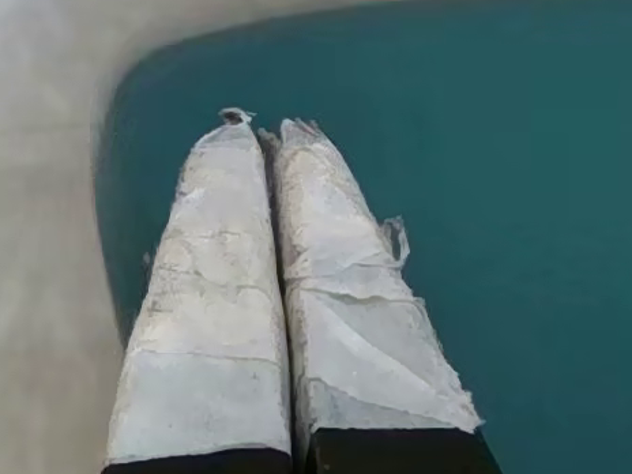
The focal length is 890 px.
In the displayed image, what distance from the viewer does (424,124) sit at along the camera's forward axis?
32.9cm

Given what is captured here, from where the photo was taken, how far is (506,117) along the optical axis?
33.3cm

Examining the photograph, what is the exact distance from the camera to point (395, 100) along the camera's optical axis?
1.086 feet

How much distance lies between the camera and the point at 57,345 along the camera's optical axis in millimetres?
928

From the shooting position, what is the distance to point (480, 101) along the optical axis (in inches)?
13.16

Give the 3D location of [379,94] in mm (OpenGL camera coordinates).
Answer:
(22, 53, -332)

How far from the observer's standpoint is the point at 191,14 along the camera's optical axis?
137.4 centimetres

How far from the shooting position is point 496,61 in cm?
34.6

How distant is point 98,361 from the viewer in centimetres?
92.3

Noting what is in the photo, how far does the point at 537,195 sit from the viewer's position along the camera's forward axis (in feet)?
1.09
